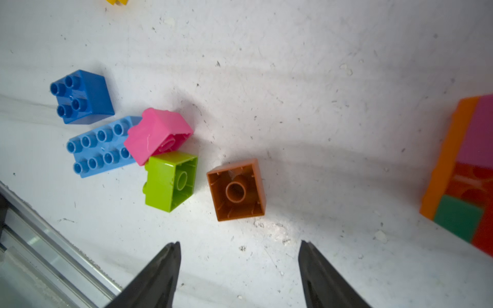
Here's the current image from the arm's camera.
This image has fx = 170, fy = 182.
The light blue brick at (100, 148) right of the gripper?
No.
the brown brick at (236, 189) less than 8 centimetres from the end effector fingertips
Yes.
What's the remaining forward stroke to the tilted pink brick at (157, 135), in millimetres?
Roughly 38 millimetres.
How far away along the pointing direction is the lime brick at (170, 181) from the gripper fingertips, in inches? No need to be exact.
About 1 inch, forward only.
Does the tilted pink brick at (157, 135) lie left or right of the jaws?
Hmm, left.
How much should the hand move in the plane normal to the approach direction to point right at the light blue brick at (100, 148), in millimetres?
In the tool frame, pointing the fingers straight at the light blue brick at (100, 148) calls for a shift of 108 millimetres to the left and 32 millimetres up.
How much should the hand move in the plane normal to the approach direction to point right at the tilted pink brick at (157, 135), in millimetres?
Go 52 millimetres to the left and 50 millimetres up.
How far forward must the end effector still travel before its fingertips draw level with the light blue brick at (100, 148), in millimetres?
Approx. 57 millimetres.
